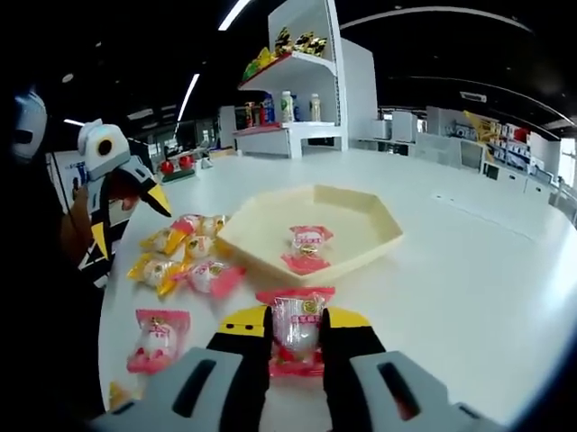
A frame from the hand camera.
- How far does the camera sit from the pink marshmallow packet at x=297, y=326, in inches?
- 3.5 inches
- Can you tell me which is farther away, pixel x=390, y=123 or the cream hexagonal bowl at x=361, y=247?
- Pixel x=390, y=123
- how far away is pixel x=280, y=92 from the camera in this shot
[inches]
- 42.4 inches
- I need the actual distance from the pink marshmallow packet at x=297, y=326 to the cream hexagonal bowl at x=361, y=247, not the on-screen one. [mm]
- 130 millimeters
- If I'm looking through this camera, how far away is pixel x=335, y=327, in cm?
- 7.8 centimeters
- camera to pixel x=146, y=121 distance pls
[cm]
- 340.8 centimeters
